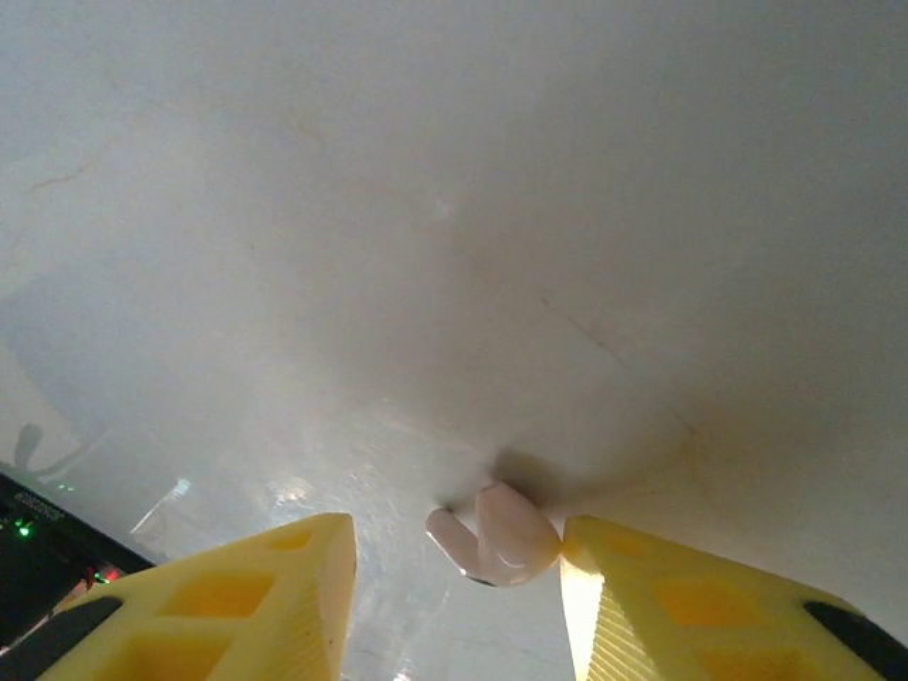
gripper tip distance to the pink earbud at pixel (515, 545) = 10 mm
